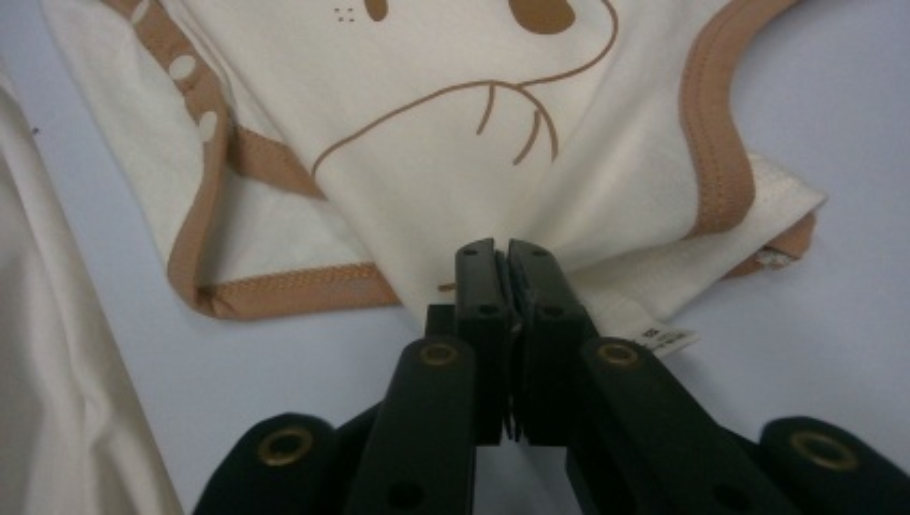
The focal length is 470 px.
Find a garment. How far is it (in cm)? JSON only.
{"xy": [430, 125], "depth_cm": 12.8}
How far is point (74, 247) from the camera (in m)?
0.156
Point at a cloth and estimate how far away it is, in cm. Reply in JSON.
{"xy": [80, 460], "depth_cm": 13.6}
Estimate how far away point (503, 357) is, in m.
0.078
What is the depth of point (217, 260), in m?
0.118
